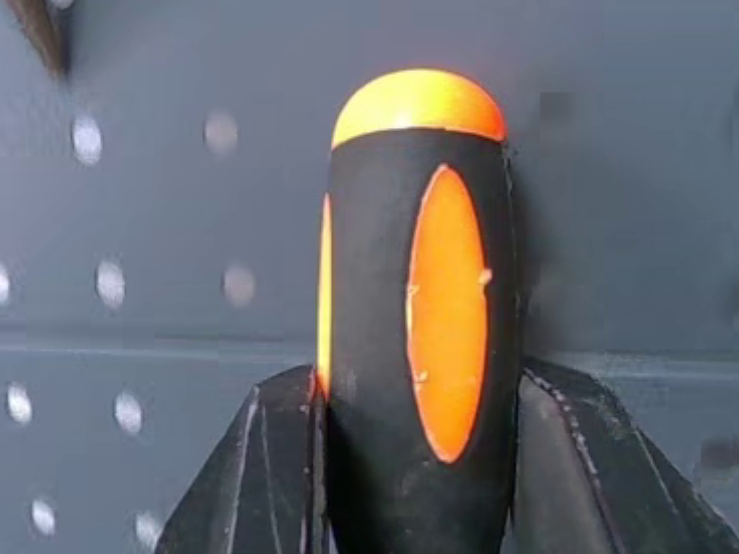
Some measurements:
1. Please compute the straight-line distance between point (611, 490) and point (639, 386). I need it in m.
Roughly 0.048 meters.
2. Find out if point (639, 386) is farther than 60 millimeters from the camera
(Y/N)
Y.
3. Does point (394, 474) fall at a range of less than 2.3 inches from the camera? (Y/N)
N.
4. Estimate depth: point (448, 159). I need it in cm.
Roughly 8.9 centimeters.
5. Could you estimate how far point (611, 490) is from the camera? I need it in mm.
Roughly 71 millimeters.
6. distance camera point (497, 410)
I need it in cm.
Roughly 8.8 centimeters.
